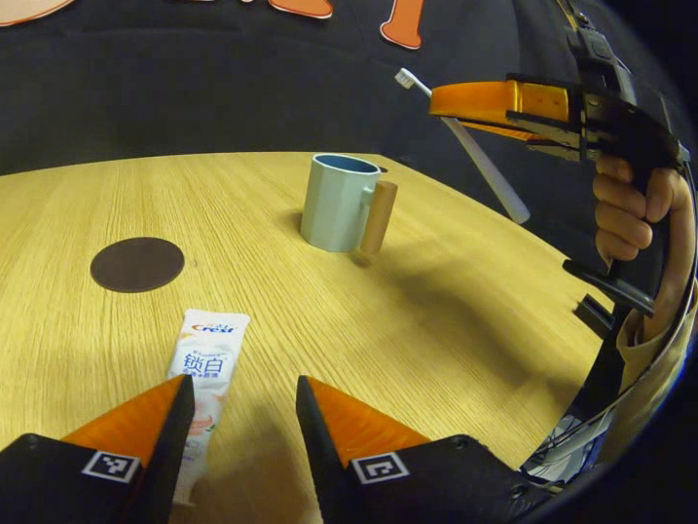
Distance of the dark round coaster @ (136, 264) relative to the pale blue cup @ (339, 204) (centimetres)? ~23.0 centimetres.
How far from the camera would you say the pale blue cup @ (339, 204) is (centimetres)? ~34.4 centimetres.
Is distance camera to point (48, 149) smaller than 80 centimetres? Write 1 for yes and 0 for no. 1
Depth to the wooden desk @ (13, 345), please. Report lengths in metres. ~0.123 metres.
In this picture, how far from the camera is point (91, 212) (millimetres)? ~310 millimetres.
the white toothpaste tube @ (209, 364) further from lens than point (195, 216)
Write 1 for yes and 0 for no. 0
